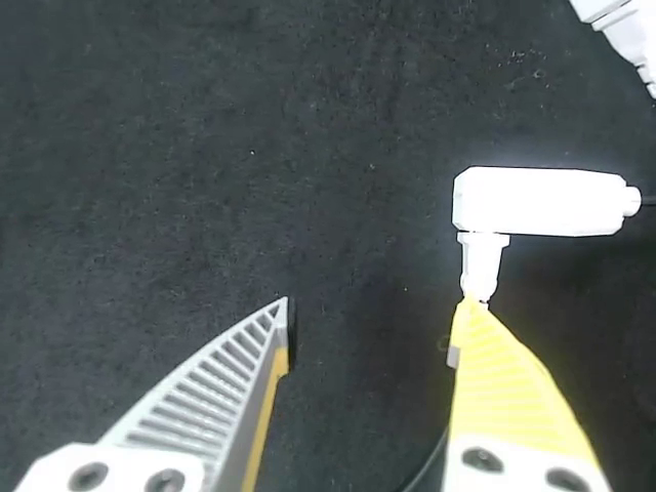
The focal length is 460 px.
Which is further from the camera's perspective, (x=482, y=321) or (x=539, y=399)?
(x=482, y=321)

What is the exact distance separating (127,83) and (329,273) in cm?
10.5

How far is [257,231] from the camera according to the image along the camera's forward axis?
0.569 feet

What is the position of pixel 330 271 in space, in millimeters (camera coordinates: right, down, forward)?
(5, 12, 172)

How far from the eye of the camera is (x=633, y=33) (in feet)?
0.554

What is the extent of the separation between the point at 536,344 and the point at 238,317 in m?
0.109

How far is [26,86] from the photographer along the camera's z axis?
17.8cm

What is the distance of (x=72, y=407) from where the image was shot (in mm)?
167

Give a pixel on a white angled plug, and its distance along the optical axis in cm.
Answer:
[538, 201], 14.7 cm

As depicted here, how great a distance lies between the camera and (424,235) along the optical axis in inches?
6.83

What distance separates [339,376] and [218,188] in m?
0.083

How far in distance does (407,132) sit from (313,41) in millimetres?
51

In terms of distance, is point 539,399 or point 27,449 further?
point 27,449

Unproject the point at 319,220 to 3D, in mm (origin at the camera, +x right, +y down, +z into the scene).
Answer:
(1, -7, 174)

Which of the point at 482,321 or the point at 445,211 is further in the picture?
the point at 445,211

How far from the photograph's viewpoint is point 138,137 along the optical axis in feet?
0.579

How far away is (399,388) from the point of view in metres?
0.169

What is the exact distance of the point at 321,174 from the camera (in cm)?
17.5
